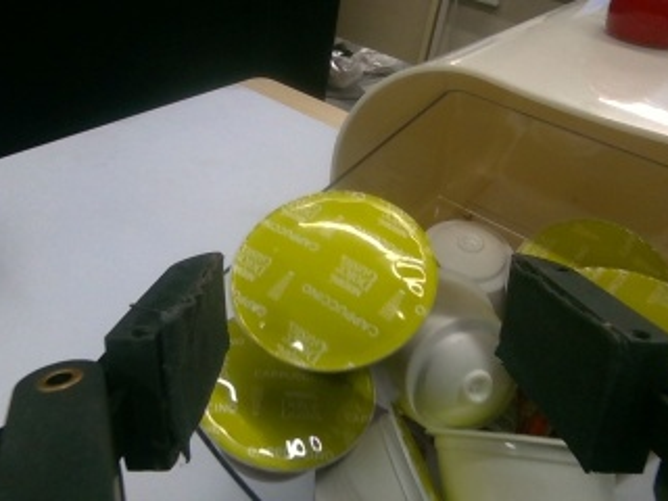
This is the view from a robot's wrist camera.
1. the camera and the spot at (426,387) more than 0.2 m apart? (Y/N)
N.
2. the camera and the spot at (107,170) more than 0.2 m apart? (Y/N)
Y.
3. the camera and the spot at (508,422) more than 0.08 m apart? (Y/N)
Y.
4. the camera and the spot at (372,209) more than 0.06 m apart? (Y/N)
Y.
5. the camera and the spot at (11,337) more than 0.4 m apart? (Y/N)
N.
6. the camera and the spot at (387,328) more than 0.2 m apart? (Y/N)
N.
